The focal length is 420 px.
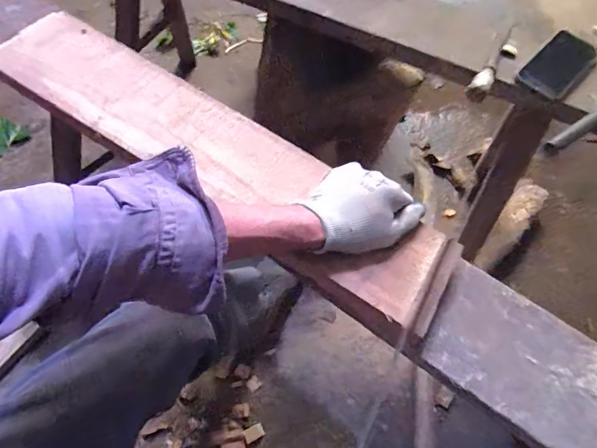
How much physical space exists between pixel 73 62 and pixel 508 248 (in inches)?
38.61

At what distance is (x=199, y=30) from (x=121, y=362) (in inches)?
48.99

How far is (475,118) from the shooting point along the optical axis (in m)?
1.294

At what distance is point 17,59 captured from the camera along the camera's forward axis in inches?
22.09

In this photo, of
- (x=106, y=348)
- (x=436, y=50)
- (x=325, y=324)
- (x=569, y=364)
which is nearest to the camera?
(x=106, y=348)

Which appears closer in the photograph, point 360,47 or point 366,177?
point 366,177

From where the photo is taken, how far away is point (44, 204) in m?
0.275

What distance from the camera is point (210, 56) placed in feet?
4.375

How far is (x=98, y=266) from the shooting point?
0.282m

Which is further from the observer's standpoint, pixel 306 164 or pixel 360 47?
pixel 360 47

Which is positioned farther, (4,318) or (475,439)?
(475,439)

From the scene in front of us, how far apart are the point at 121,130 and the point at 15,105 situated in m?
0.938

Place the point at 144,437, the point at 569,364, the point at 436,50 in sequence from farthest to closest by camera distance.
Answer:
the point at 144,437
the point at 436,50
the point at 569,364

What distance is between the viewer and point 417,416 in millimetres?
850

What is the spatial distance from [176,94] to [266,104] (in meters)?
0.454

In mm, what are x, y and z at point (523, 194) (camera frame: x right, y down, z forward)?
(576, -76, 1096)

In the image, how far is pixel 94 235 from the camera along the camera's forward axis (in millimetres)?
281

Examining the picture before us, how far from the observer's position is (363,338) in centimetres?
92.5

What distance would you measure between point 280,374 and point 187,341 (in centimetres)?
47.1

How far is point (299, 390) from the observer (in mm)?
856

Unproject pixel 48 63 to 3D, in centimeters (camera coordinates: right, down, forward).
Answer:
(-35.0, -22.4, 56.5)

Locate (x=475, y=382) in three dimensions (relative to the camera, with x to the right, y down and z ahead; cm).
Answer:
(17.5, 15.7, 43.0)

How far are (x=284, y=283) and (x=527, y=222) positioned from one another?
0.613m
